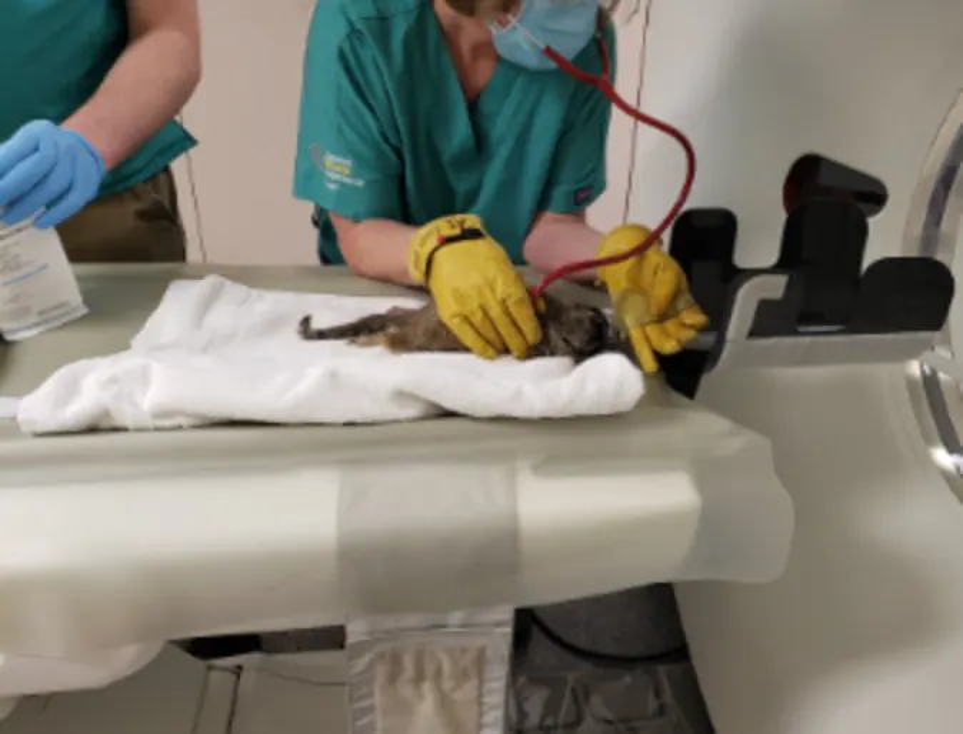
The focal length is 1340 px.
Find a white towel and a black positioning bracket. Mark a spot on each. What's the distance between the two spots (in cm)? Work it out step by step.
White towel: at (296, 374), depth ≈ 152.2 cm
Black positioning bracket: at (805, 296), depth ≈ 164.3 cm
Difference across the image ≈ 61.4 cm
Depth difference = 164.3 - 152.2 = 12.1 cm
Straight-line distance = √(difference across the image² + depth difference²) = √(61.4² + 12.1²) = 62.6 cm
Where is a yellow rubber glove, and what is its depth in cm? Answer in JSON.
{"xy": [649, 296], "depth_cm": 169.0}
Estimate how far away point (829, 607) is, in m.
1.706
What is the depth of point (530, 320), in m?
1.659
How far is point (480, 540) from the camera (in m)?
1.374
